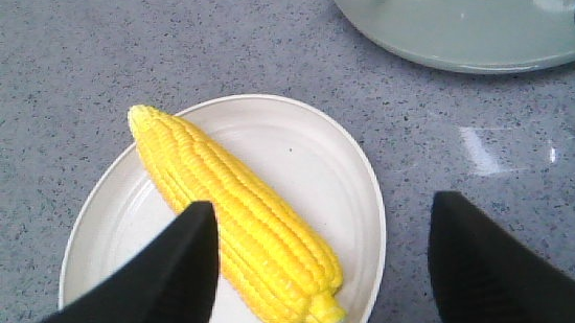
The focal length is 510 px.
Input: What lateral correction lines the TCP up with the white plate (centimeters)?
Output: 1.7 centimetres left
Input: Give me the fingertip distance to the corn cob at column 282, row 268. Answer in centimeters.
Output: 15.5 centimetres
Input: How much reach is still needed along the approach axis to get level with the white plate (centimeters)?
Output: 20.9 centimetres
